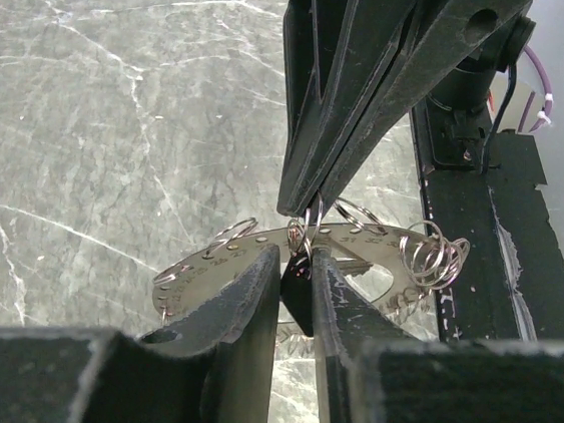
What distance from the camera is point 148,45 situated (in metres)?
0.56

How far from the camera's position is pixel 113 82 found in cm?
52.4

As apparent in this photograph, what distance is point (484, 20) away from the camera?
0.11 meters

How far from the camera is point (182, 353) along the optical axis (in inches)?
2.61

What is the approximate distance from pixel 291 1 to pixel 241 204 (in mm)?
276

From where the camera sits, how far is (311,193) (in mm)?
140

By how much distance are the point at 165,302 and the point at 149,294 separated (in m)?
0.20

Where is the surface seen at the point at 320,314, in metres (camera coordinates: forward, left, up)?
(0.092, -0.008, -0.022)

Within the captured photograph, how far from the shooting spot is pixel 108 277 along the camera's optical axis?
1.268 ft

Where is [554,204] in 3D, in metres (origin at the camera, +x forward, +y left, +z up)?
(0.396, -0.262, 0.006)

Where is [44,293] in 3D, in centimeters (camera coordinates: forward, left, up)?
(38.1, 20.1, -6.9)

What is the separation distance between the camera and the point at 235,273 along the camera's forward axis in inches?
6.85

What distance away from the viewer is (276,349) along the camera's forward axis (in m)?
0.34

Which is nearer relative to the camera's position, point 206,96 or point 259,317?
point 259,317

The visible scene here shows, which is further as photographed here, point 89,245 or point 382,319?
point 89,245

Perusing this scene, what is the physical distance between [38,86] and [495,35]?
50.0 cm

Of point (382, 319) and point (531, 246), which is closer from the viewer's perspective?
point (382, 319)

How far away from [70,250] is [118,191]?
70mm

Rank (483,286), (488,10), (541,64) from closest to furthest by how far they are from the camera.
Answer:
(488,10) < (483,286) < (541,64)

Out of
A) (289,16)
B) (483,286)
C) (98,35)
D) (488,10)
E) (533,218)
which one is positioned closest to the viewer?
(488,10)

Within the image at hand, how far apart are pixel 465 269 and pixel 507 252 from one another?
44 millimetres

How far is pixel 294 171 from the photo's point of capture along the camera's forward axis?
0.471ft

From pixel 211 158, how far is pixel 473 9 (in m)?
0.37
